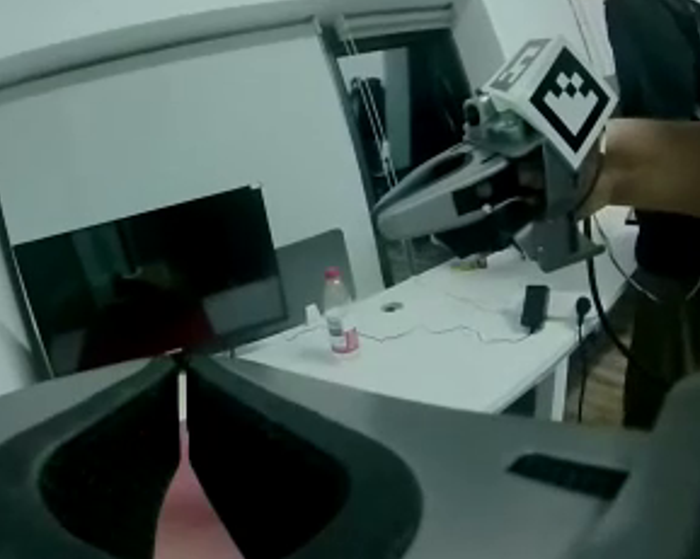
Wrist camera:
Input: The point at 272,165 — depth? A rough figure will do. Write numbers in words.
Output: one hundred twenty centimetres
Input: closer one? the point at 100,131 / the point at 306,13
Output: the point at 100,131
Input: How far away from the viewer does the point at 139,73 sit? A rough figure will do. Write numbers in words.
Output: ninety centimetres
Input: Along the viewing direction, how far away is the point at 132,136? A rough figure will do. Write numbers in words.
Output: ninety-three centimetres
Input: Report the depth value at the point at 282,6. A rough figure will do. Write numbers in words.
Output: one hundred one centimetres
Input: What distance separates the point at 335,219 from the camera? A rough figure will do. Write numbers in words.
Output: one hundred thirty-six centimetres
